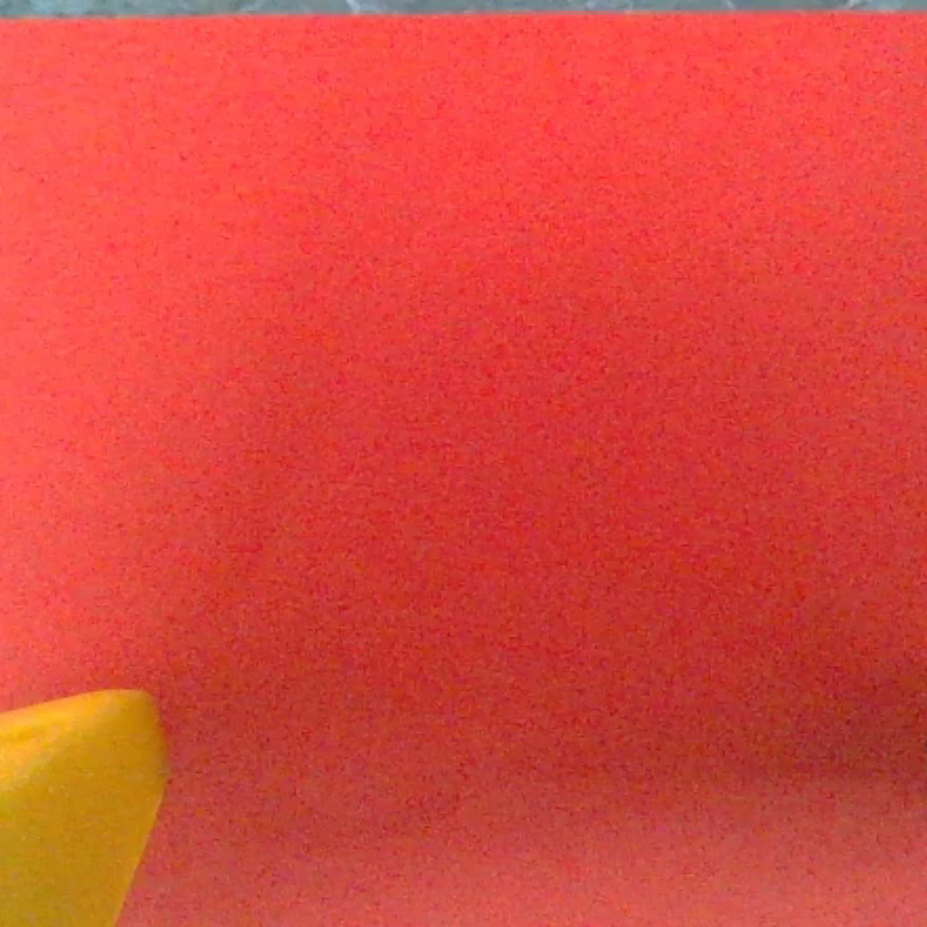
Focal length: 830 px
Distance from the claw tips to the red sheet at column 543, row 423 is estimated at 3.5 centimeters.
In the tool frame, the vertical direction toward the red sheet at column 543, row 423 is up.
